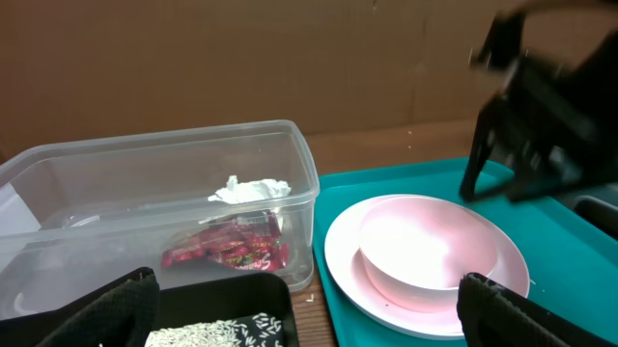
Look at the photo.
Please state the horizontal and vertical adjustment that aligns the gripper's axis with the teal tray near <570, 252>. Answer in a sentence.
The in-plane displacement from the gripper axis to the teal tray near <570, 252> amounts to 27.3 cm to the right and 14.5 cm down.
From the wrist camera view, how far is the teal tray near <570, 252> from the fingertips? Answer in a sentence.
Distance from the claw tips to the teal tray near <570, 252> is estimated at 36.1 cm.
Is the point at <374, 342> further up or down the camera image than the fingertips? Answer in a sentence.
In the camera image, the point at <374, 342> appears further down.
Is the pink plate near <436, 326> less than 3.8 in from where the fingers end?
No
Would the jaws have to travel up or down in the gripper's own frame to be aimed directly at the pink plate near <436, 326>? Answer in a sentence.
To aim directly at the pink plate near <436, 326>, the end effector must shift, in its own frame, down.
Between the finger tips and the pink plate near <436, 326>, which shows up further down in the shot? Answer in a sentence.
In the shot, the pink plate near <436, 326> appears further down.
